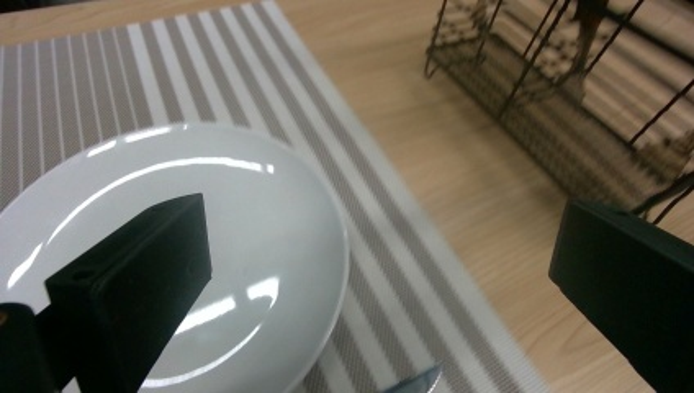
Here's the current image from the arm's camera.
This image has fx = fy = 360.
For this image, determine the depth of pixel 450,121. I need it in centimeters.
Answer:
I'd estimate 30 centimeters.
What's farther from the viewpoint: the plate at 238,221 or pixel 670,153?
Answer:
That would be pixel 670,153.
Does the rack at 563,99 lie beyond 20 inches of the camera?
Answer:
nope
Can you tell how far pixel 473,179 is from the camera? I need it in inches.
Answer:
Looks like 10 inches.
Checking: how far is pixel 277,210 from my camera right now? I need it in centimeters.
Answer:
Its depth is about 23 centimeters.
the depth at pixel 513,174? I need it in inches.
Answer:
11 inches.
